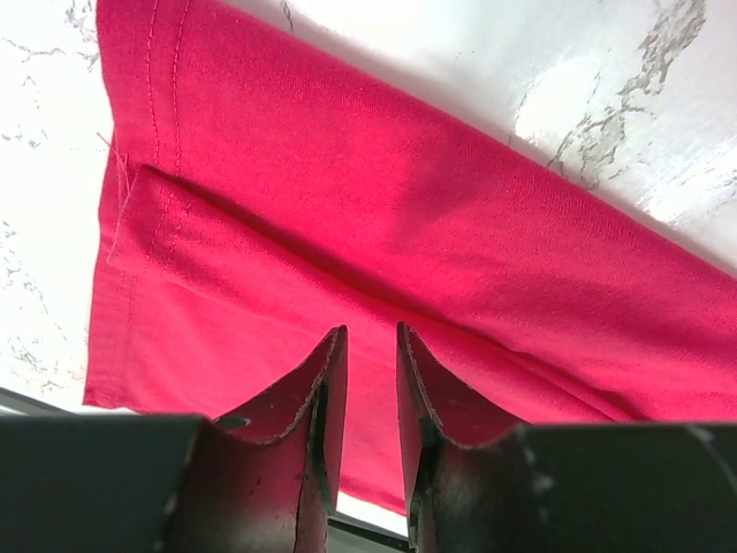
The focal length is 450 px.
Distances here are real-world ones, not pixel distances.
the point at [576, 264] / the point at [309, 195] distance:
95 millimeters
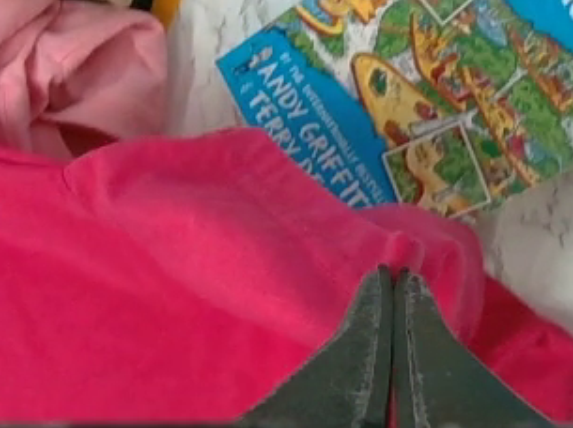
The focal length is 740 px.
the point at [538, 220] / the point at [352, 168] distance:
87 millimeters
